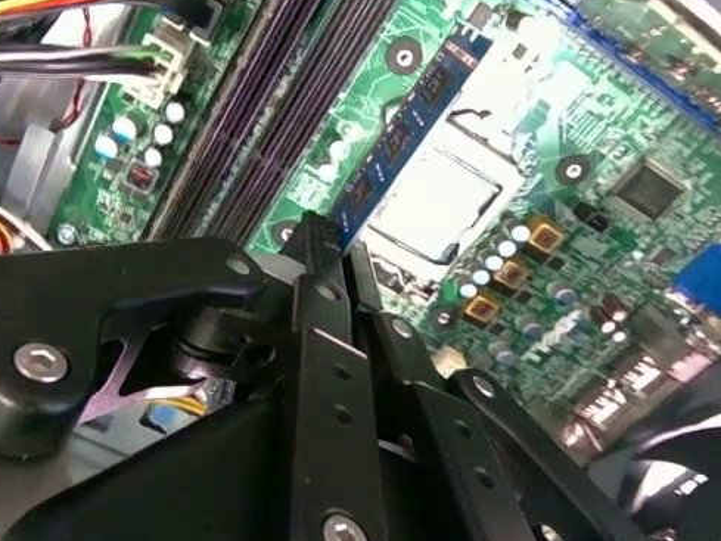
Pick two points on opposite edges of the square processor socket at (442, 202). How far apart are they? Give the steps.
Physical size ≈ 5.3 cm
Edge pixels: (397, 264), (485, 146)
Apparent size = √((485 − 397)² + (264 − 146)²) = 147 px
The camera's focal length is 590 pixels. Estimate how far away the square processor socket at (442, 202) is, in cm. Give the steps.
Distance from the camera = focal length × physical size / apparent size = 590 × 5.3 / 147 = 21.3 cm
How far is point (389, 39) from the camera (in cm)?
18.8
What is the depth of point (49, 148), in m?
0.214
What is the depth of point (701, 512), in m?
0.174
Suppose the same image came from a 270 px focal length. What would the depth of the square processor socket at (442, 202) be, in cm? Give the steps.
Distance from the camera = focal length × physical size / apparent size = 270 × 5.3 / 147 = 9.7 cm
